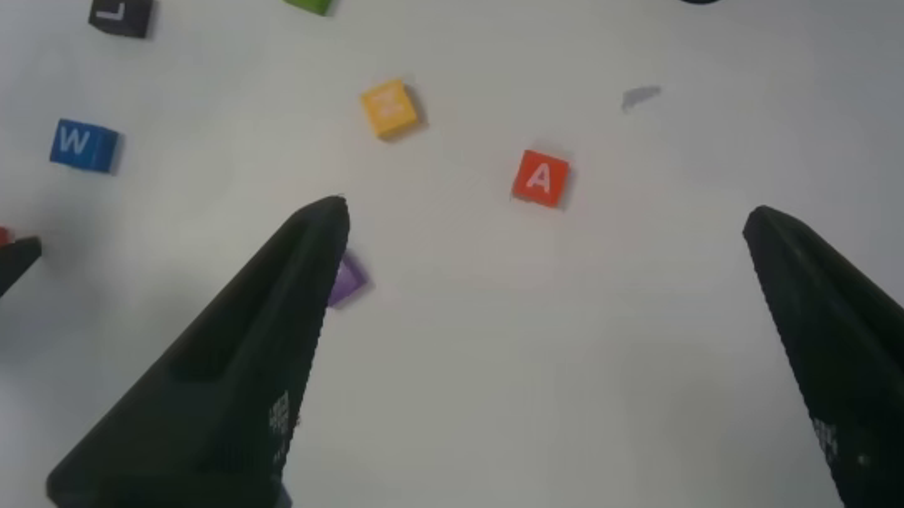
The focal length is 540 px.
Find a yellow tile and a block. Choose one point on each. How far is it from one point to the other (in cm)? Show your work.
Yellow tile: pixel (387, 102), depth ~ 34.8 cm
Block: pixel (120, 10), depth ~ 35.3 cm
Offset across the image ~ 18.8 cm
Depth offset = 35.3 - 34.8 = 0.5 cm
Total distance = sqrt(offset across the image**2 + depth offset**2) = sqrt(18.8**2 + 0.5**2) = 18.8 cm
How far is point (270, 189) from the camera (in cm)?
36.1
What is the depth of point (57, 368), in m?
0.354
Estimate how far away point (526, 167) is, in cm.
34.6
